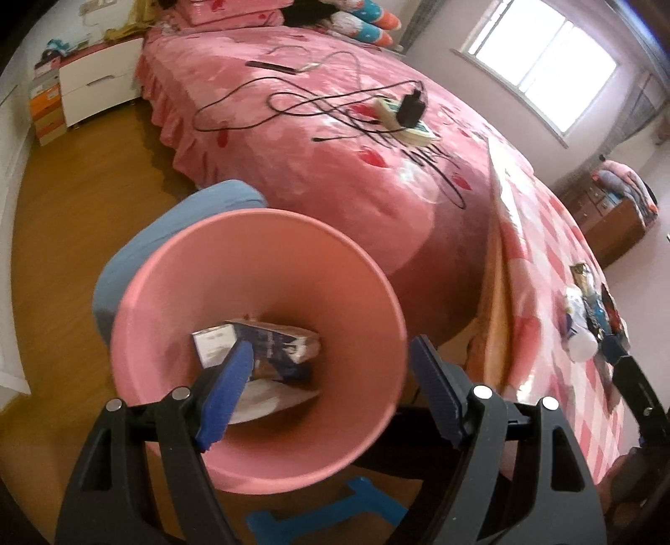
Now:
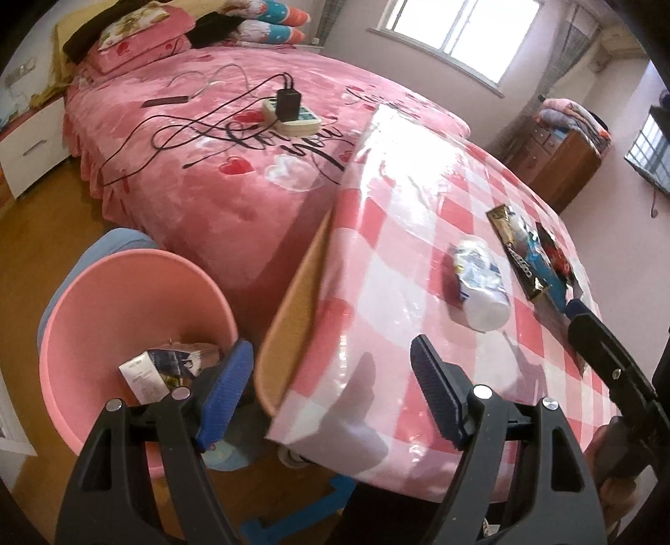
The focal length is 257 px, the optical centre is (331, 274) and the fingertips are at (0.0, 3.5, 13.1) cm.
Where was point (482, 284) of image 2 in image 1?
[581, 325]
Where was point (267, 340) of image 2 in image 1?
[489, 344]
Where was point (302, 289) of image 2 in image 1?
[501, 304]
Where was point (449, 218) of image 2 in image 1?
[554, 265]
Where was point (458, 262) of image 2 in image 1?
[569, 304]
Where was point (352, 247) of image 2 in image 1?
[532, 277]
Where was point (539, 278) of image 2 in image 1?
[601, 330]
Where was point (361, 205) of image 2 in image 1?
[524, 241]
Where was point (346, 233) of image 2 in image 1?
[527, 264]
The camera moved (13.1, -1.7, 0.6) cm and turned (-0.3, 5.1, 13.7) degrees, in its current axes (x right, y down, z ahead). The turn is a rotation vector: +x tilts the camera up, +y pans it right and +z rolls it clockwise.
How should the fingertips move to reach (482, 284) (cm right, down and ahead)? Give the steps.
In image 1: (581, 325)
Lens distortion: too large to triangulate
Estimated depth ≈ 18.7 cm
Right of the camera ≈ 12.6 cm
Down from the camera ≈ 0.8 cm
From the fingertips = (right, down, depth) - fingertips = (12.6, 0.8, 18.7) - (0.0, 3.5, 13.1) = (12.6, -2.7, 5.6) cm
Between the fingers? no
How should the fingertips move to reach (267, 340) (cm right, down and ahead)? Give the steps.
In image 1: (489, 344)
Lens distortion: too large to triangulate
Estimated depth ≈ 13.9 cm
Right of the camera ≈ -3.6 cm
Down from the camera ≈ 3.8 cm
From the fingertips = (right, down, depth) - fingertips = (-3.6, 3.8, 13.9) - (0.0, 3.5, 13.1) = (-3.6, 0.3, 0.8) cm
Between the fingers? maybe
